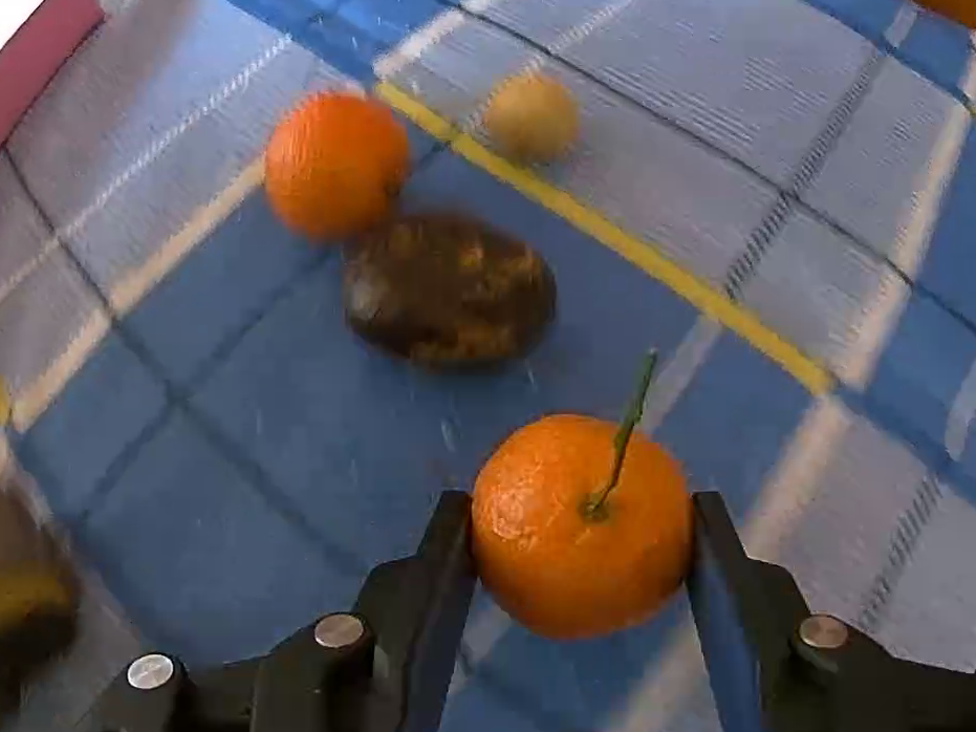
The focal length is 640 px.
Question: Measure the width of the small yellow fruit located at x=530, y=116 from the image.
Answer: 2.7 centimeters.

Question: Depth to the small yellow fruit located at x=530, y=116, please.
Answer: 17.0 centimeters.

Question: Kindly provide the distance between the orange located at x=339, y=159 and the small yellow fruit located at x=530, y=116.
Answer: 5.6 centimeters.

